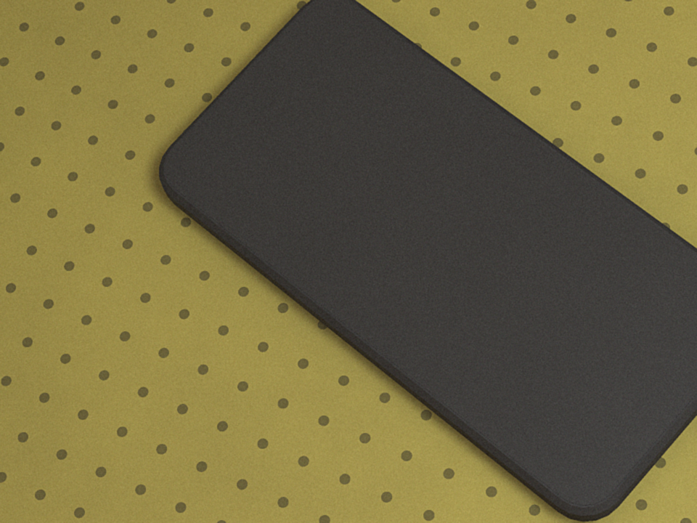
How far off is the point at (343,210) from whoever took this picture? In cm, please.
I'd estimate 54.6 cm.
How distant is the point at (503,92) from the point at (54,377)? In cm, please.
Looks like 13.3 cm.
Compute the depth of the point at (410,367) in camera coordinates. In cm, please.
Its depth is about 52.8 cm.
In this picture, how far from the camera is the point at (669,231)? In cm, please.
Approximately 53.3 cm.
